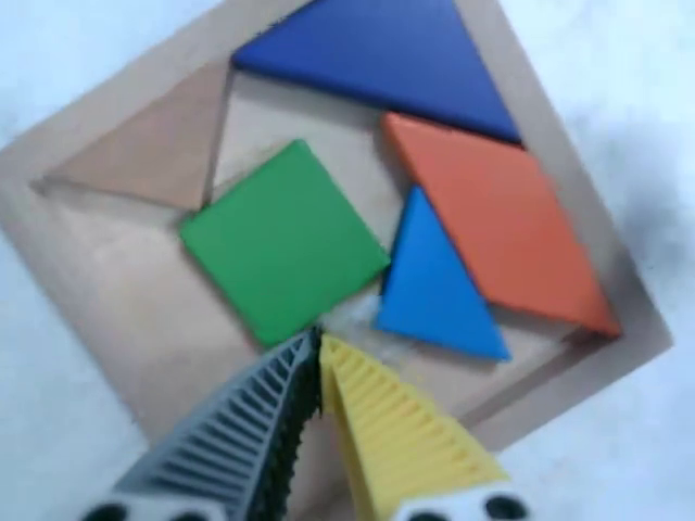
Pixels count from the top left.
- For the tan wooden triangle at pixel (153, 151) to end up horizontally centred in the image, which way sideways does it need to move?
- right
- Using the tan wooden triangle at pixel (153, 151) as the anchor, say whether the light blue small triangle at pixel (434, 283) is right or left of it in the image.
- right
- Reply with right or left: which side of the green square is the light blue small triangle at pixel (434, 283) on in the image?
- right
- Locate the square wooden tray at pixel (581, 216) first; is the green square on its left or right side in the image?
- left
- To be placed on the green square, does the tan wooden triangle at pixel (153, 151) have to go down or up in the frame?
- down
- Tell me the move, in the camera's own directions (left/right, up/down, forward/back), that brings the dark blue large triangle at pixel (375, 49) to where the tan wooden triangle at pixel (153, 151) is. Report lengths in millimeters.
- left by 51 millimetres, down by 22 millimetres and forward by 4 millimetres
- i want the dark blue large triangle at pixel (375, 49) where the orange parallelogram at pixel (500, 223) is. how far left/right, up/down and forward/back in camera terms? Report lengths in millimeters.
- right by 29 millimetres, down by 38 millimetres and forward by 4 millimetres
